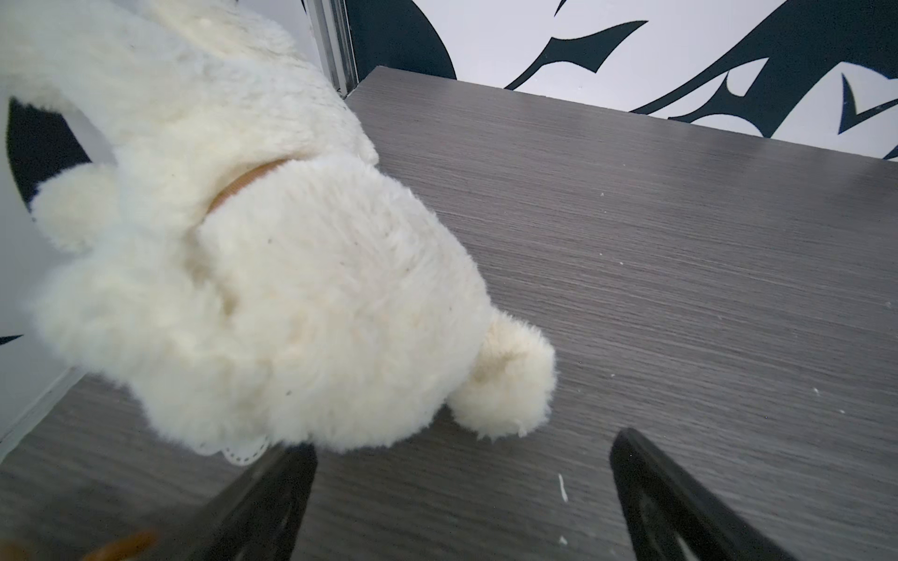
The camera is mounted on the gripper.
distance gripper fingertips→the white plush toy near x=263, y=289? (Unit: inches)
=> 2.7 in.
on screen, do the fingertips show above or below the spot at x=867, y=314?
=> Below.
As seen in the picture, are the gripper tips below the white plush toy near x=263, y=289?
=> Yes.
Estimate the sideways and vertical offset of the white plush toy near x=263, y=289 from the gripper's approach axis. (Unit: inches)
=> 2.0 in left, 1.8 in up.
